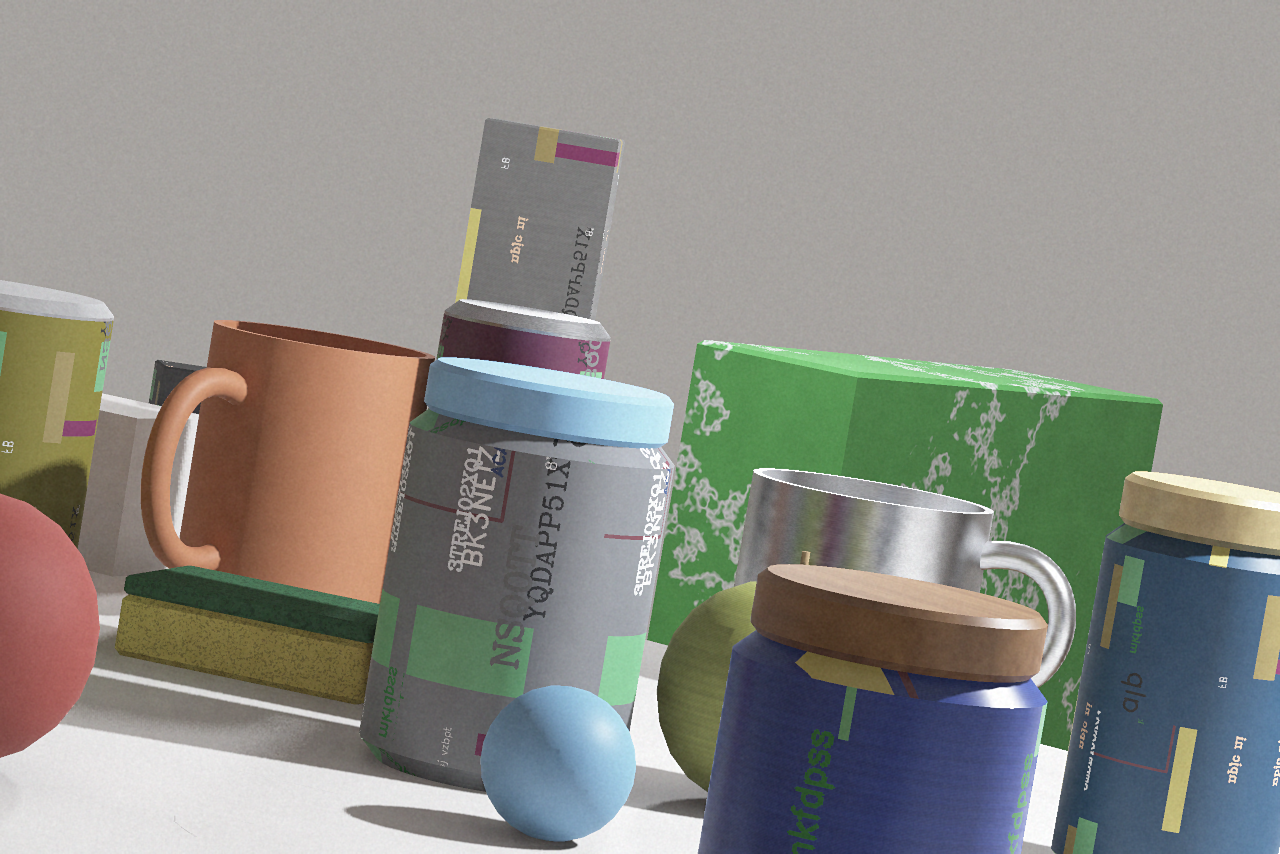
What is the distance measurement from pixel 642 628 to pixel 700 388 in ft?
6.962

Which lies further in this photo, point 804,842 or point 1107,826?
point 1107,826

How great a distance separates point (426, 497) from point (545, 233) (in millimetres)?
241

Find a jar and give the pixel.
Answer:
[876, 719]

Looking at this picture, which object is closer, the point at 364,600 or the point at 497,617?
the point at 497,617

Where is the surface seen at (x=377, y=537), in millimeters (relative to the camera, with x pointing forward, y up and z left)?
(1470, -38, 91)

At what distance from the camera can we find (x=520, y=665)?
48.38 inches

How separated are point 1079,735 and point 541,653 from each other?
0.533ft

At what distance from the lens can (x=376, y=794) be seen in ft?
3.945

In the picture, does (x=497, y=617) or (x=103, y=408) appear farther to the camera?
(x=103, y=408)

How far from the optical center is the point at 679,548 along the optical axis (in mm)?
3382

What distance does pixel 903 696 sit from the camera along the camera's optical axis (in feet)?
3.201

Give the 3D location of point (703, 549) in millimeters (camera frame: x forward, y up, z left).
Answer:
(3368, -97, -50)

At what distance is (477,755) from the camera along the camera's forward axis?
48.45 inches

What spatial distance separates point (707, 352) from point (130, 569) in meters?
1.809

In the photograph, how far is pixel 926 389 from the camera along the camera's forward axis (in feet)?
11.039

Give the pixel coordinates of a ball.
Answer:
(558,763)

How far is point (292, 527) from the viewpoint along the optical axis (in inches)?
57.30

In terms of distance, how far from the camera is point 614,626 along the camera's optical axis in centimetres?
124.1
